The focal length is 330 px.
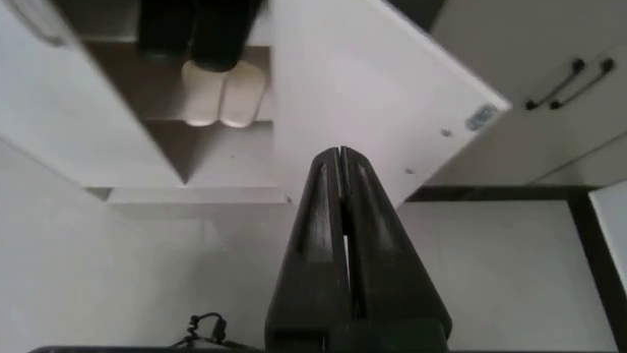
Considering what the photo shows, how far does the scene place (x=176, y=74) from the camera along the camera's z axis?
73.0 cm

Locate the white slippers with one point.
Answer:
[226,94]

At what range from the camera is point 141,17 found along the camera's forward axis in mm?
517

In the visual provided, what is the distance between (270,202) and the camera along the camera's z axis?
98.8cm

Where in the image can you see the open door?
(369, 86)

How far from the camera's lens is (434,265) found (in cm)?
110.8

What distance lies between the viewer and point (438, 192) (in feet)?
3.620
